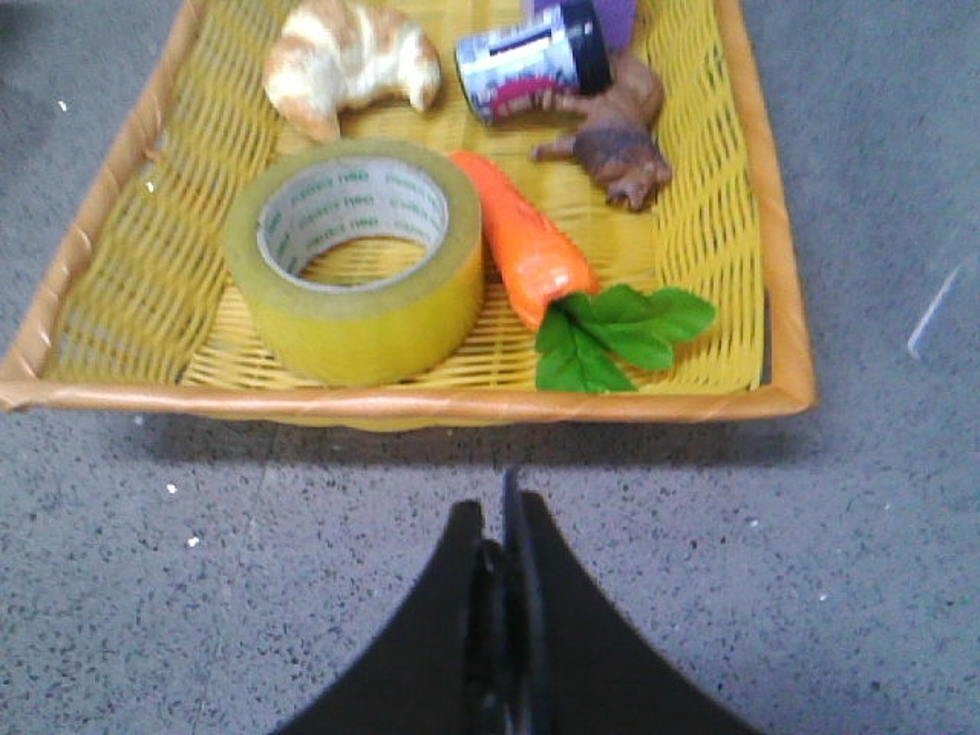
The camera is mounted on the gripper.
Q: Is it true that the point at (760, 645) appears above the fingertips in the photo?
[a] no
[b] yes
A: a
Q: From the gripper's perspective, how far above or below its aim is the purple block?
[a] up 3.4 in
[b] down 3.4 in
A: a
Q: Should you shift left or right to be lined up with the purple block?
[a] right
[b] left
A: a
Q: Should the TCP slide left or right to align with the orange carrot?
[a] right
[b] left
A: a
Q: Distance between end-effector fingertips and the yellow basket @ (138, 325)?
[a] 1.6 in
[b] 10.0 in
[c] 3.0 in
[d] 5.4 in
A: b
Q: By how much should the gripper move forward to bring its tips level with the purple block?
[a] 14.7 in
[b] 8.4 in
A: a
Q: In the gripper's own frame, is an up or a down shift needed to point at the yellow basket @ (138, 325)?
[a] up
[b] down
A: b
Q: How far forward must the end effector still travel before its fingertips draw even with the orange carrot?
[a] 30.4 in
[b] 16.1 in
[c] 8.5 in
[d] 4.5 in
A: c
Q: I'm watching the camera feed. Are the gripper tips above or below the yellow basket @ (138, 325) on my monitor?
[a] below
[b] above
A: a
